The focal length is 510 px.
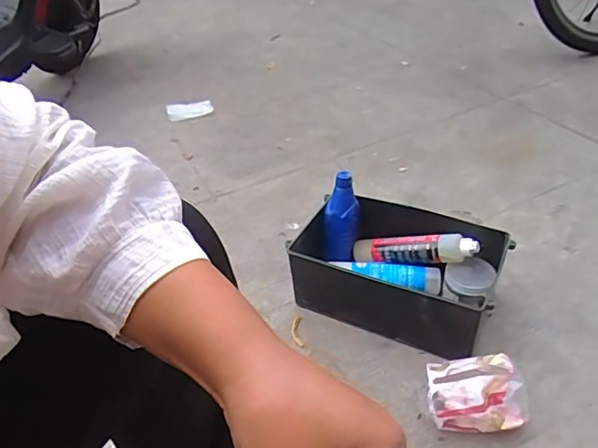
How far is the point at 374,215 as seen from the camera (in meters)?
0.98

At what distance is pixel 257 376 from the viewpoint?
0.24 meters

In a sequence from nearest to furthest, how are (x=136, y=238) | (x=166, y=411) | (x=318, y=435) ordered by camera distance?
1. (x=318, y=435)
2. (x=136, y=238)
3. (x=166, y=411)

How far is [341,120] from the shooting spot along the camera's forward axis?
1491mm

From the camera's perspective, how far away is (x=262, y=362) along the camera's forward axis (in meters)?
0.25

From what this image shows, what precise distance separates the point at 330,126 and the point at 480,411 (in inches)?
39.48

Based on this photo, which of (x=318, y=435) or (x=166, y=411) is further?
(x=166, y=411)

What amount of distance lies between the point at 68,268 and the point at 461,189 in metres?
1.06

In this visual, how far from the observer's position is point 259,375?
242mm

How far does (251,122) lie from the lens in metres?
1.61

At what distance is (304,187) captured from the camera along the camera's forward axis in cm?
125.2

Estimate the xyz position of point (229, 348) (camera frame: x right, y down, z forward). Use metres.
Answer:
(-0.034, 0.061, 0.249)

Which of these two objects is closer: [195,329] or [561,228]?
[195,329]

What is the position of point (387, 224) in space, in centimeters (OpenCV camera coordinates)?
(16.7, 0.1, 97.1)

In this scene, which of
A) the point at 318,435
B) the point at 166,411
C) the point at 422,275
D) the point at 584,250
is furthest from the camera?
the point at 584,250

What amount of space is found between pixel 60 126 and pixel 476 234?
2.407 ft

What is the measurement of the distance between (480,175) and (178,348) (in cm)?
109.5

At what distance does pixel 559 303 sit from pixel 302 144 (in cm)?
74.3

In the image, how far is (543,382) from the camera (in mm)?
791

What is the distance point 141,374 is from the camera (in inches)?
15.04

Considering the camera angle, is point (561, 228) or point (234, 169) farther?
point (234, 169)

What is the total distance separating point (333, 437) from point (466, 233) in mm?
723

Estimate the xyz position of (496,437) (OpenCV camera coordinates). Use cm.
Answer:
(27.8, 30.1, 72.6)
